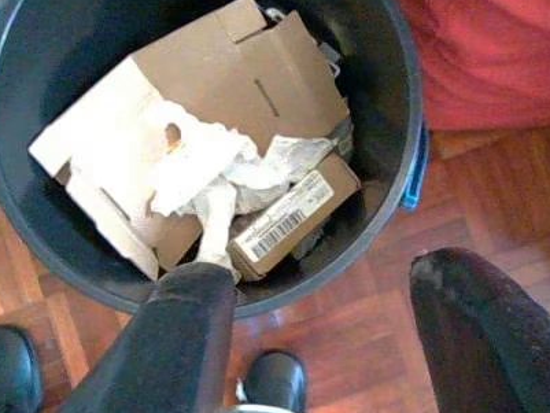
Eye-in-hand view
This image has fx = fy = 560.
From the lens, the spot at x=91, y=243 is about 0.436 m away.
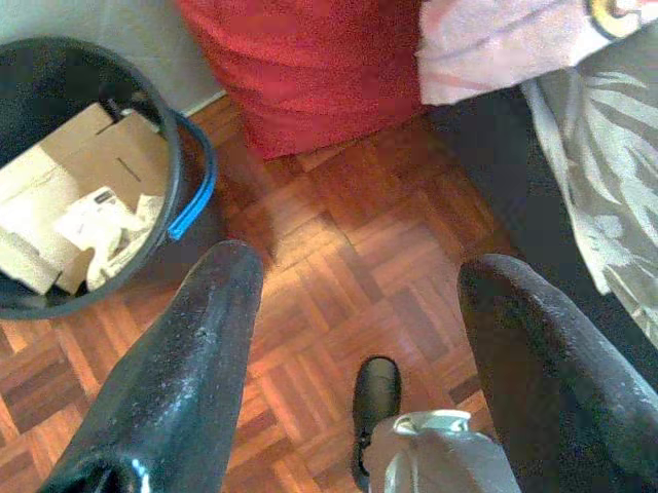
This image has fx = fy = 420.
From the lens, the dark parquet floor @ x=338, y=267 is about 0.675 m away.
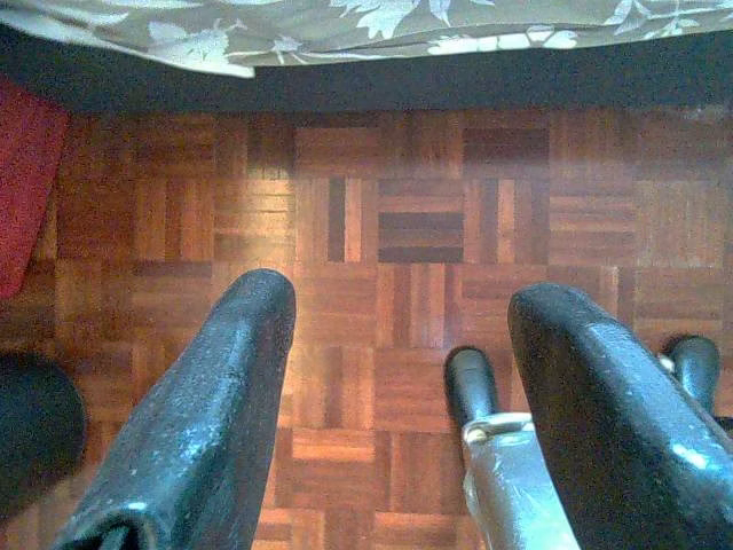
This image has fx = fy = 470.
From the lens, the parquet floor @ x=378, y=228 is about 0.705 m away.
